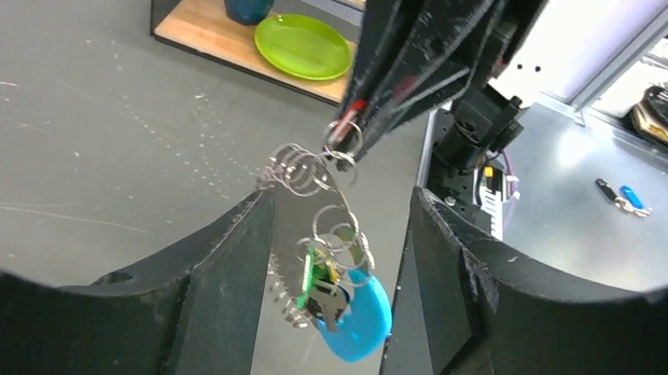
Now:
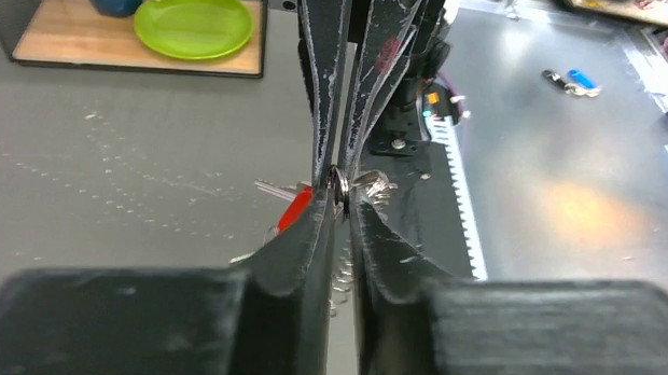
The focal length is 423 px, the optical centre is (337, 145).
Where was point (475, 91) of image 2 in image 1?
[530, 177]
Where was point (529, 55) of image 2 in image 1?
[587, 161]
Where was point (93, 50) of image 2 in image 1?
[215, 44]
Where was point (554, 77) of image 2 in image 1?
[606, 187]
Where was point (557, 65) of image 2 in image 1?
[612, 177]
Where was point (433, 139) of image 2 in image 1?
[482, 207]
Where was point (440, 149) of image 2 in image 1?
[486, 217]
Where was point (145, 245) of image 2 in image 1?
[217, 215]
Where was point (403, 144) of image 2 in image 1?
[454, 202]
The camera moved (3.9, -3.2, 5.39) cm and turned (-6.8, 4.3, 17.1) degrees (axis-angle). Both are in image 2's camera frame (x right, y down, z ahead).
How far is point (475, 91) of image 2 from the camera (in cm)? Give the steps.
Same point in image 1: (530, 177)
Lens distortion: small
Without the rotation = (530, 177) rotated by (6.8, -4.3, -17.1) degrees = (488, 75)
Parallax in y = 75 − 91 = -16 px
Pixels from centre = 75 − 145 = -70 px
Depth = (focal length × move down − pixels from centre × move ahead) ÷ parallax = (423 × (-3.2) − (-70) × 5.39) ÷ (-16) = (-1353.6 − (-377.3)) ÷ (-16) = -976.3 ÷ (-16) = 61.0 cm
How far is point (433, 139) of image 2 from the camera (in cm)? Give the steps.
Same point in image 1: (482, 207)
Lens distortion: small
Without the rotation = (482, 207) rotated by (6.8, -4.3, -17.1) degrees = (451, 117)
Parallax in y = 117 − 139 = -22 px
Pixels from centre = 117 − 145 = -28 px
Depth = (focal length × move down − pixels from centre × move ahead) ÷ parallax = (423 × (-3.2) − (-28) × 5.39) ÷ (-22) = (-1353.6 − (-150.92)) ÷ (-22) = -1202.68 ÷ (-22) = 54.7 cm
